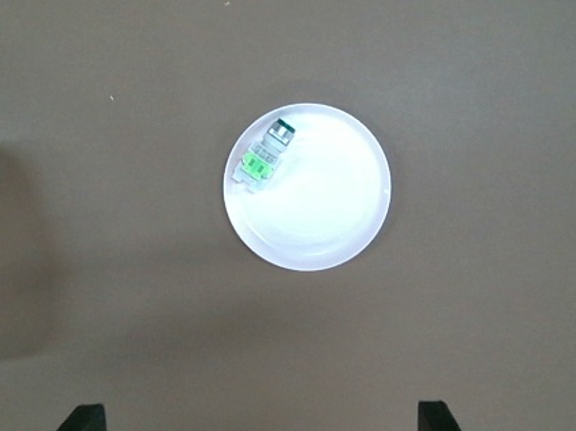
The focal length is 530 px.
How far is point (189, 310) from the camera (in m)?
0.618
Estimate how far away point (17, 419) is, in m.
0.641
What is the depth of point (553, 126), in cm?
57.9
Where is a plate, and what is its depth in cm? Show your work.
Position in the image: (320, 210)
Endpoints: (248, 128), (365, 246)
Span in pixels = sqrt((365 - 248)^2 + (246 - 128)^2) = 166 px
Actual span: about 18.4 cm
Distance = focal length * actual span / span in pixels = 530 * 18.4 / 166 = 58.7 cm
